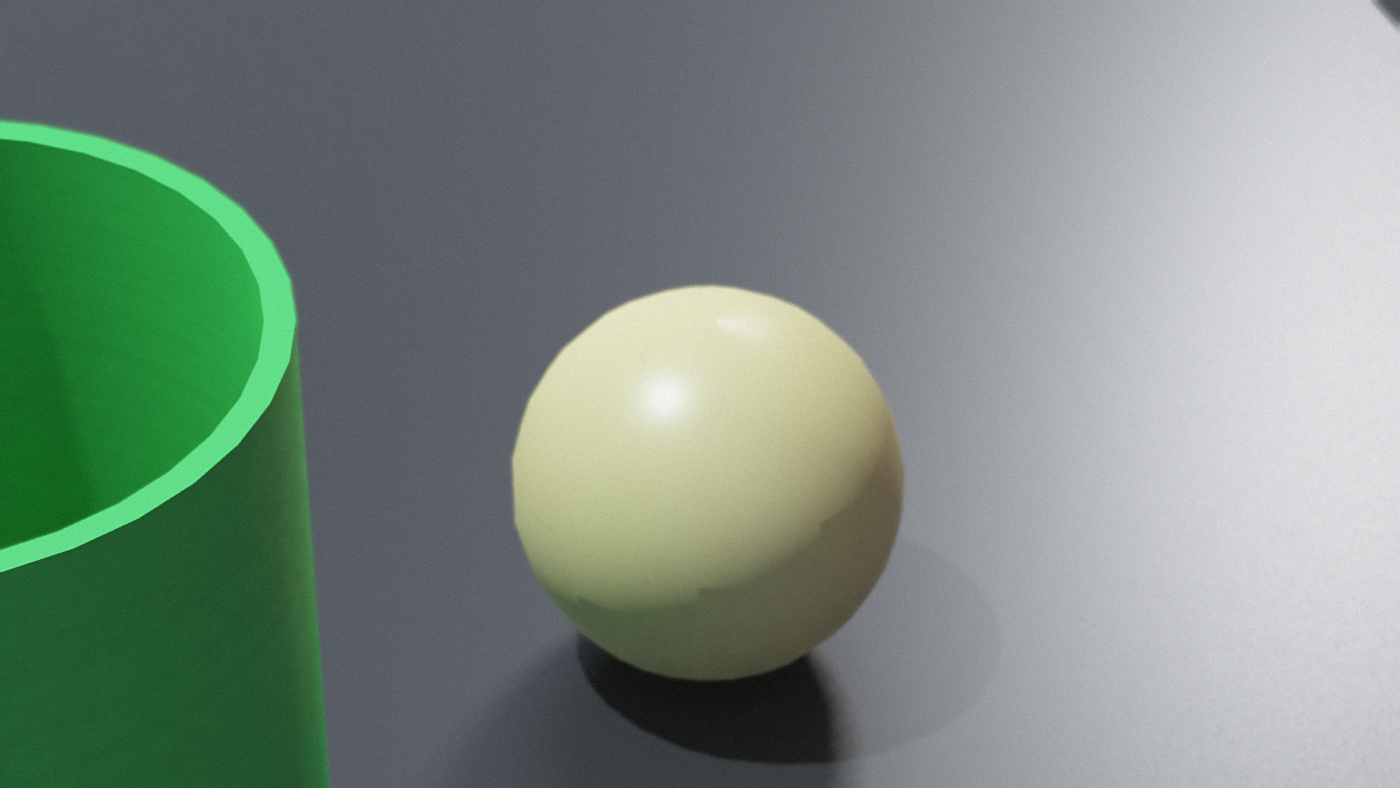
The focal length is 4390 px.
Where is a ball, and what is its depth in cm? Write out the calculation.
Position in the image: (708, 483)
Edge pixels: (708, 287), (708, 679)
Size in pixels = 679 − 287 = 392 px
Real size ≈ 4.6 cm
Distance = focal length × real size / size in pixels = 4390 × 4.6 / 392 = 51.5 cm
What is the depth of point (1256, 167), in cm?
61.9
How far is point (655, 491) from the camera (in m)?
0.497
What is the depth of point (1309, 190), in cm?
61.4
